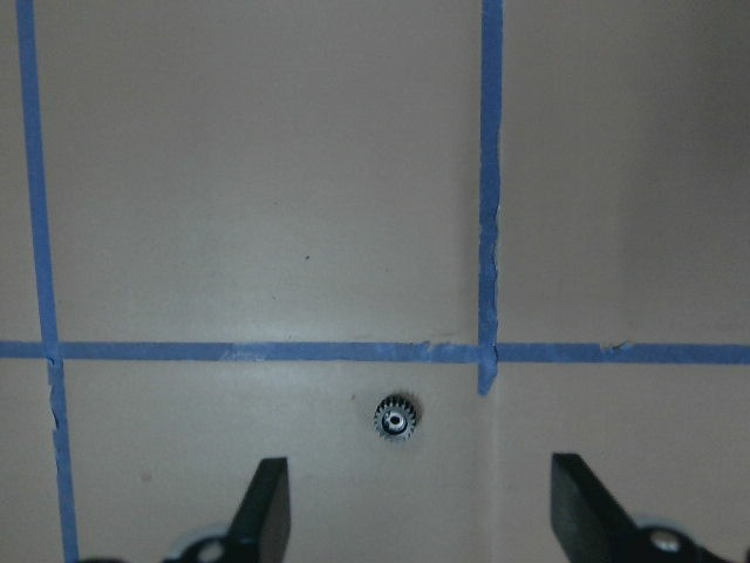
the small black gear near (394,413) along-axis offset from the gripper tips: 12.0 centimeters
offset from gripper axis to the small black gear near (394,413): 0.3 centimeters to the left, then 2.4 centimeters down
